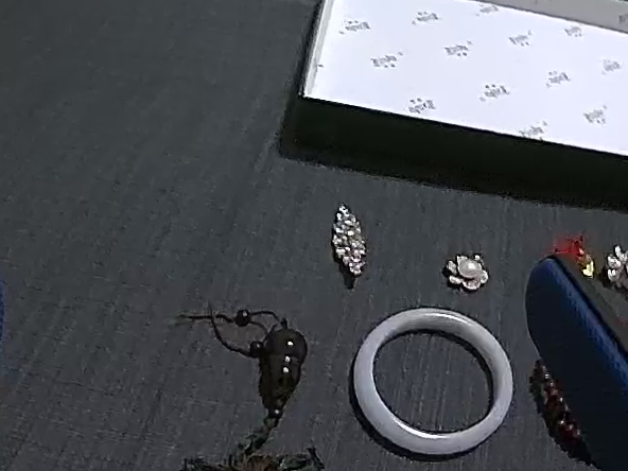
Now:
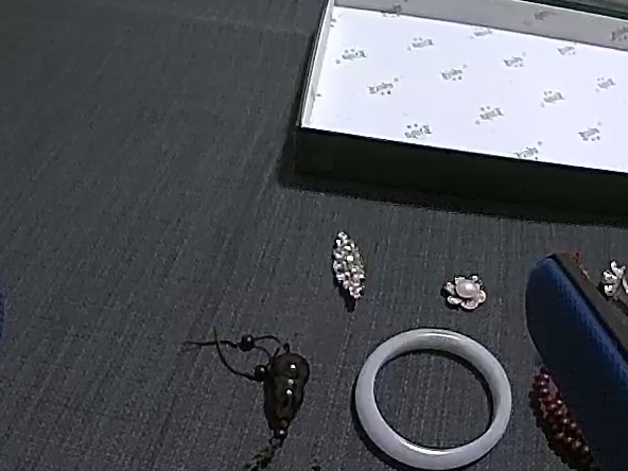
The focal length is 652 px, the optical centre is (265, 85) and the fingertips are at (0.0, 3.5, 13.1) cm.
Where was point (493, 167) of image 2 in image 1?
[497, 144]
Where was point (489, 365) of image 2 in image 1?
[490, 347]
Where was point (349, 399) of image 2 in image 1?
[347, 378]
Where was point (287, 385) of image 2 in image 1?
[284, 363]
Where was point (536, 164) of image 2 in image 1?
[540, 144]
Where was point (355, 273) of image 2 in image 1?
[356, 248]
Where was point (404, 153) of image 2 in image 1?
[407, 126]
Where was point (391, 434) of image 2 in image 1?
[390, 416]
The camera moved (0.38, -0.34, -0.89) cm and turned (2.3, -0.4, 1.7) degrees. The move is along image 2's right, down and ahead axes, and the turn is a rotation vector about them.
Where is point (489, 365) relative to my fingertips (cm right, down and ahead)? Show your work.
Same point in image 1: (490, 347)
Lens distortion: large, but it mostly cancels out here
Without the rotation = (490, 347) rotated by (-2.3, 0.4, -1.7) degrees = (507, 372)
Parallax in x = 507 - 489 = 18 px
Pixels from centre = 507 - 265 = 242 px
Depth = (focal length * move right - pixels from centre * move ahead) / parallax = (652 * 0.38 - 242 * (-0.89)) / 18 = (247.76 - (-215.38)) / 18 = 463.14 / 18 = 25.7 cm
Right of the camera ~ 9.9 cm
Down from the camera ~ 12.4 cm
Offset = (right, down, depth) - fingertips = (9.9, 12.4, 25.7) - (0.0, 3.5, 13.1) = (9.9, 8.9, 12.6) cm
Between the fingers? no
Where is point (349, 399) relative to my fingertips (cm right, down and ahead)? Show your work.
Same point in image 1: (347, 378)
Lens distortion: large, but it mostly cancels out here
Without the rotation = (347, 378) rotated by (-2.3, 0.4, -1.7) degrees = (362, 408)
Parallax in x = 362 - 349 = 13 px
Pixels from centre = 362 - 265 = 97 px
Depth = (focal length * move right - pixels from centre * move ahead) / parallax = (652 * 0.38 - 97 * (-0.89)) / 13 = (247.76 - (-86.33)) / 13 = 334.09 / 13 = 25.7 cm
Right of the camera ~ 3.6 cm
Down from the camera ~ 13.6 cm
Offset = (right, down, depth) - fingertips = (3.6, 13.6, 25.7) - (0.0, 3.5, 13.1) = (3.6, 10.1, 12.6) cm
Between the fingers? no
